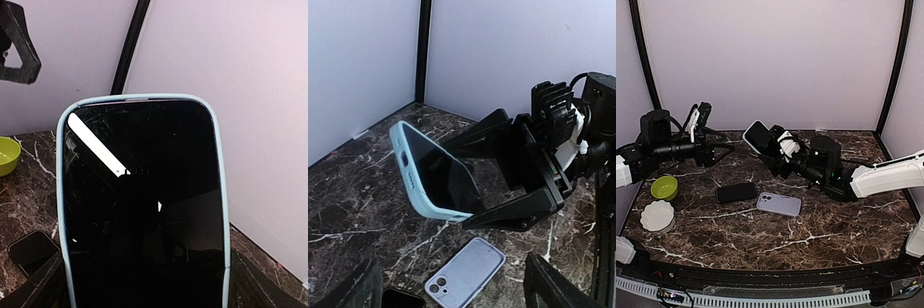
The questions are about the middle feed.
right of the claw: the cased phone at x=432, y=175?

no

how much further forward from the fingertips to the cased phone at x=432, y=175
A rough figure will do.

Still 8 centimetres.

